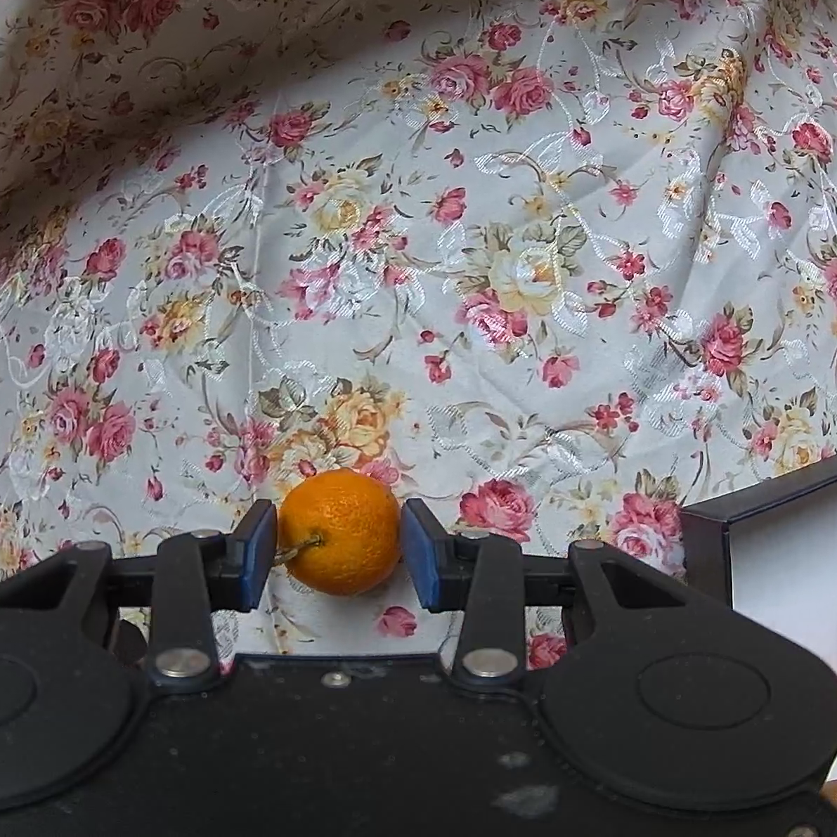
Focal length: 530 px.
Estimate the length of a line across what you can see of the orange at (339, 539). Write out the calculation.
Actual size ~ 4.1 cm
Opposite edges: (338, 469), (340, 596)
Apparent size = sqrt((340 - 338)**2 + (596 - 469)**2) = 127 px
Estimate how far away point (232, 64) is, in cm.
23.5
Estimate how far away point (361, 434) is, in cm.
19.2
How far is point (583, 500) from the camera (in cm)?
16.7
